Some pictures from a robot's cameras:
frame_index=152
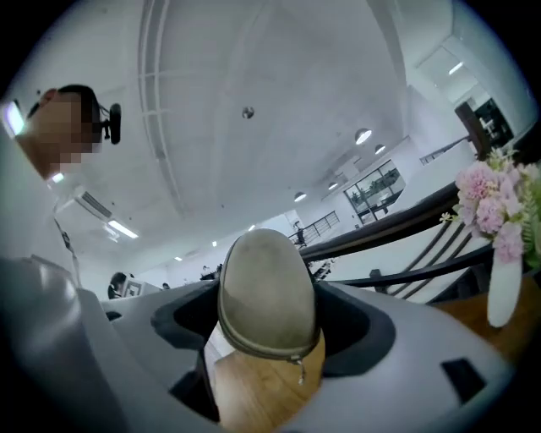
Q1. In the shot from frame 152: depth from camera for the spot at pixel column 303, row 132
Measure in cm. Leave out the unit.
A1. 300

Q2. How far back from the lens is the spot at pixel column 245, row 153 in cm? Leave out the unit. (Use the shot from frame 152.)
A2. 302

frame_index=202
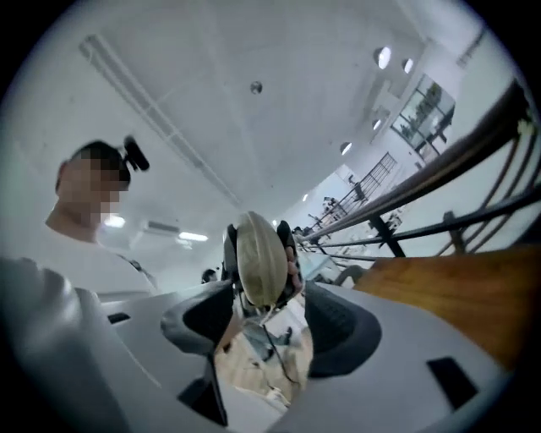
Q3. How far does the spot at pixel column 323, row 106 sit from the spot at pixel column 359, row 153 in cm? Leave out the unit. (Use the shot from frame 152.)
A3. 321

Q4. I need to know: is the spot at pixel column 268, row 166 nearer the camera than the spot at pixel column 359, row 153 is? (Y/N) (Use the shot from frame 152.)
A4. Y

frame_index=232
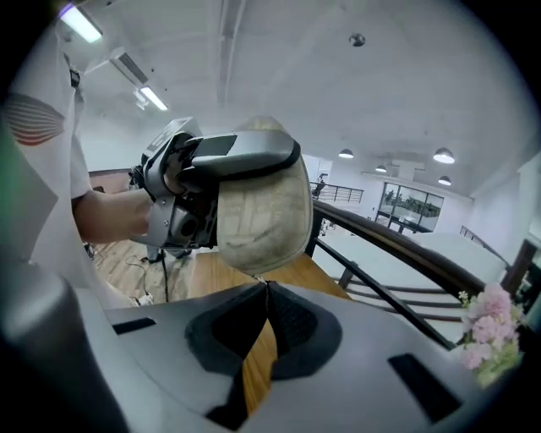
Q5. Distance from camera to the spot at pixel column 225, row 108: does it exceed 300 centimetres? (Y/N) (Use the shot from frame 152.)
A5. N

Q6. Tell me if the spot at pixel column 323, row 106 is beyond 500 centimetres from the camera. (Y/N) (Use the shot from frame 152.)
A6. N

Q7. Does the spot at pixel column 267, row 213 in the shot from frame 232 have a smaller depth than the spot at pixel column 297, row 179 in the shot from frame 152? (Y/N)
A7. Y

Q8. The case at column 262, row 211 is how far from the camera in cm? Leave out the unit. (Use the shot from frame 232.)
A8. 10

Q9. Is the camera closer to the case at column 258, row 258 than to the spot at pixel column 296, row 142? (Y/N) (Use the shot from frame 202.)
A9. Y

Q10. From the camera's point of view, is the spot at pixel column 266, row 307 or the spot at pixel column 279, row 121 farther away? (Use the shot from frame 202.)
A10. spot at pixel column 279, row 121

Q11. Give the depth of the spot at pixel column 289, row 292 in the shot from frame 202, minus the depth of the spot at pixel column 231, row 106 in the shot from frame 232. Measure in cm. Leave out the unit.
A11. -274

